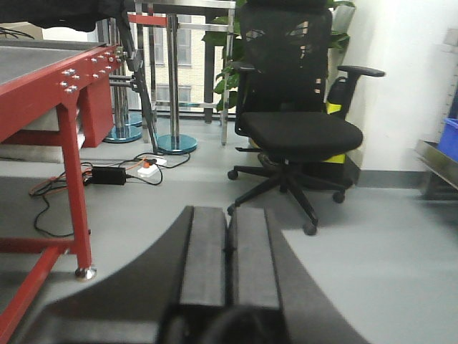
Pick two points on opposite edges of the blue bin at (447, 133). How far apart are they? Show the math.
Real span ≈ 17.6 cm
Endpoints: (447, 118), (447, 155)
Apparent span = 155 - 118 = 37 px
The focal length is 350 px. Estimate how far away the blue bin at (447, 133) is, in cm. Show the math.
Distance from the camera = focal length · real span / apparent span = 350 · 17.6 / 37 = 166.5 cm
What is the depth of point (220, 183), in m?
2.05
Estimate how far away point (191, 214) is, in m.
0.11
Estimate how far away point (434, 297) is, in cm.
129.4
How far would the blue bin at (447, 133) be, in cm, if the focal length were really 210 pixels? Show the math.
Distance from the camera = focal length · real span / apparent span = 210 · 17.6 / 37 = 99.9 cm
